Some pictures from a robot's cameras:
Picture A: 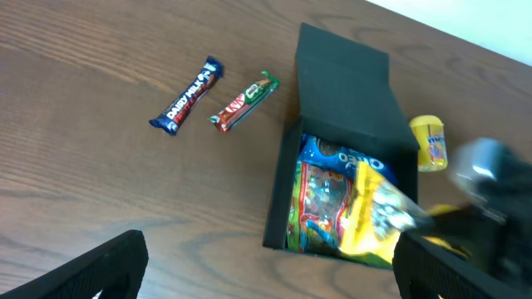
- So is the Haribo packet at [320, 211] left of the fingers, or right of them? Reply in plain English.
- For the Haribo packet at [320, 211], it's right.
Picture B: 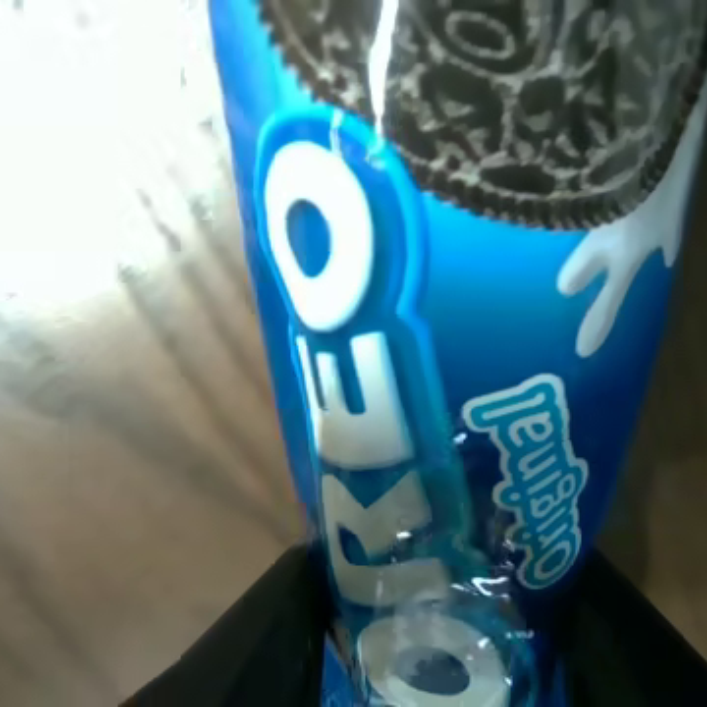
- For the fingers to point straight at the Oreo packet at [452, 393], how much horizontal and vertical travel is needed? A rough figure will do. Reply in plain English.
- Adjust 0.00 metres to the right and 0.04 metres up.
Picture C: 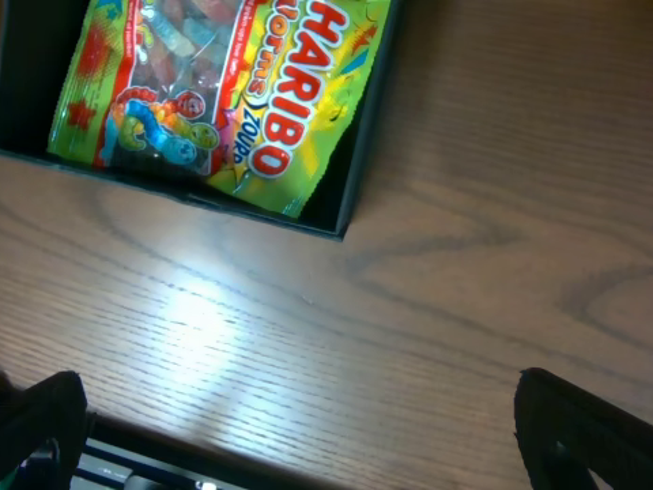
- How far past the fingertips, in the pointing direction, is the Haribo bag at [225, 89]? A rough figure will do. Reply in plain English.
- That'd be 0.21 metres.
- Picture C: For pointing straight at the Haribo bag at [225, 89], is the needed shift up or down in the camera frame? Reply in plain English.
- That's a move up.
